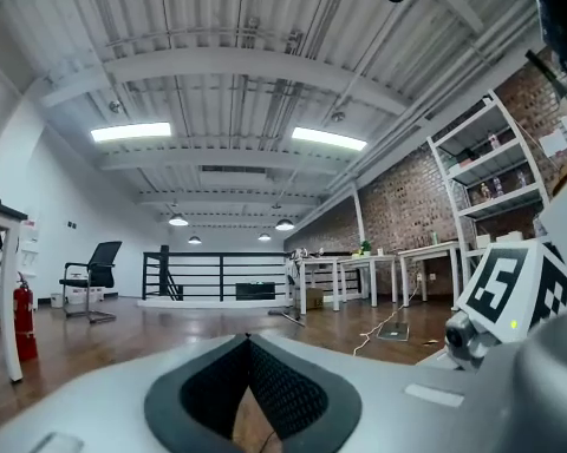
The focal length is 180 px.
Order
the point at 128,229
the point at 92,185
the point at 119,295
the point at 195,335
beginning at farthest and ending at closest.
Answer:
the point at 128,229
the point at 119,295
the point at 92,185
the point at 195,335

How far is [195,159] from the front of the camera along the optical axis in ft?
10.06

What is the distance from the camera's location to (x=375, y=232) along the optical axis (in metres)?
3.66

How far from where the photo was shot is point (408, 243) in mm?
2897

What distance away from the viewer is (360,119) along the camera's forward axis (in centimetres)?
289.4

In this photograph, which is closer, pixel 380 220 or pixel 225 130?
pixel 225 130

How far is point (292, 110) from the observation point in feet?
8.77

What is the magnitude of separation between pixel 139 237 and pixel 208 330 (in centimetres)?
456.2

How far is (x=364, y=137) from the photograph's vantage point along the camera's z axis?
3343 millimetres

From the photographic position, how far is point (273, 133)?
3.16 meters

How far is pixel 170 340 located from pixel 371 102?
3.55 meters

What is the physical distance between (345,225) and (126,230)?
5.72 meters

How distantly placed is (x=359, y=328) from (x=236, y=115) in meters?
3.29

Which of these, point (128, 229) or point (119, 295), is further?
point (128, 229)

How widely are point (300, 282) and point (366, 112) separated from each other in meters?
2.93

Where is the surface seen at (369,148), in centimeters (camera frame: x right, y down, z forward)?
(161.4, -146.4, 319.6)

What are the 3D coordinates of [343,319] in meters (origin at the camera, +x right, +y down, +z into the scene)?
(0.715, 1.031, 1.874)

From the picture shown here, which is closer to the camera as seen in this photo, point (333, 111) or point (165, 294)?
point (333, 111)

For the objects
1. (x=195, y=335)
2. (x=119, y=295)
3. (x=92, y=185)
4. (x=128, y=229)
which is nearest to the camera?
(x=195, y=335)

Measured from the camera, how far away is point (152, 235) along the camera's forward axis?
5069 millimetres

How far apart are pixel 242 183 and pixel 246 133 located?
121.6 cm

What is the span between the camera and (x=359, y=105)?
8.523ft

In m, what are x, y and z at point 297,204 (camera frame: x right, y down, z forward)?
(0.430, -0.688, 5.678)
